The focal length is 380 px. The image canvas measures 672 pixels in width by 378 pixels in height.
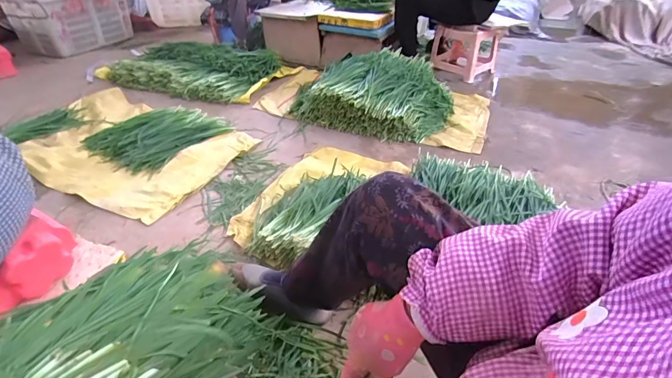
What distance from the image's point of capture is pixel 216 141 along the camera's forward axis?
1.422 meters

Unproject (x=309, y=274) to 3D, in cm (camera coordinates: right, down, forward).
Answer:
(-4.6, 15.0, 67.2)

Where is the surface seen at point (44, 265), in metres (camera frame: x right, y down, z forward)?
(-0.606, 0.159, 0.794)

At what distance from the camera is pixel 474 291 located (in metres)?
0.381

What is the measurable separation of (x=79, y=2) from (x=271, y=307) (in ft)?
7.784

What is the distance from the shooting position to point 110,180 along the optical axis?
1224mm

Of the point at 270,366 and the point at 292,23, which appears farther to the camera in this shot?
the point at 292,23

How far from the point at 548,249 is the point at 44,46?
285.4cm

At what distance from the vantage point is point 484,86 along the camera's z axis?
79.04 inches

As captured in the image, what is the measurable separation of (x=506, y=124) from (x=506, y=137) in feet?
0.372

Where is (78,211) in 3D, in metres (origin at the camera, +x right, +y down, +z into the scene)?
(-0.756, 0.067, 1.121)

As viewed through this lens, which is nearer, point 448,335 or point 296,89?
point 448,335

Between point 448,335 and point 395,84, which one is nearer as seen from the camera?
point 448,335

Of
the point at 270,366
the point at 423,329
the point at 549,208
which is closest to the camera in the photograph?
the point at 423,329

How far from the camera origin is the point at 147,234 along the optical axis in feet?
3.367

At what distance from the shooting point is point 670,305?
20.4cm

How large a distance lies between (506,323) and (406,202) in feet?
0.567

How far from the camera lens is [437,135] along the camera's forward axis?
1507 mm

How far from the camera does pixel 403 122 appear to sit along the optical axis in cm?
143.0

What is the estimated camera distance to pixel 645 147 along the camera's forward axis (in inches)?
57.40

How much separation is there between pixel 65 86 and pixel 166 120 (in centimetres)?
93.8

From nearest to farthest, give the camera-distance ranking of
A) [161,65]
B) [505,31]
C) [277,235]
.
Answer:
1. [277,235]
2. [161,65]
3. [505,31]

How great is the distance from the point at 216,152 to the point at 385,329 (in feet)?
3.581
